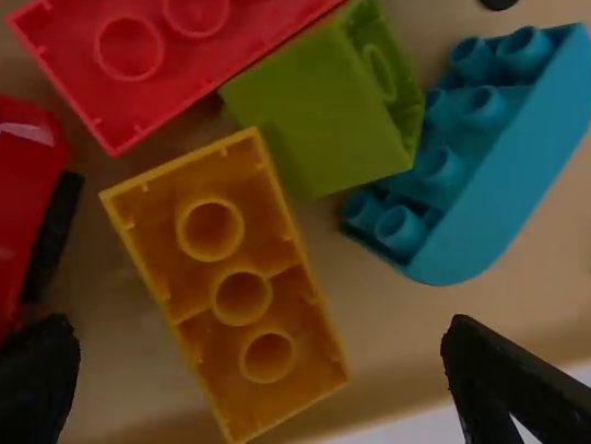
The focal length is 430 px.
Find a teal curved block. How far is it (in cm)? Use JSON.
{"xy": [475, 149], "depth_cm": 9.0}
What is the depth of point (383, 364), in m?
0.130
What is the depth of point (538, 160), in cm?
9.0
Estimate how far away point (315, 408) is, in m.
0.121
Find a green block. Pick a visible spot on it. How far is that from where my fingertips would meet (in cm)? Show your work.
Where the fingertips would meet: at (257, 340), depth ≈ 9.5 cm
Green block: at (328, 105), depth ≈ 8.2 cm
Ahead = object depth - fingertip depth = 8.2 - 9.5 = -1.3 cm
Right of the fingertips ≈ 1.4 cm
Down from the fingertips ≈ -5.0 cm
Total distance = √(ahead² + right² + down²) = √((-1.3)² + 1.4² + (-5.0)²) = 5.4 cm
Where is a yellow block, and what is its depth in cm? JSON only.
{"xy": [240, 296], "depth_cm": 9.2}
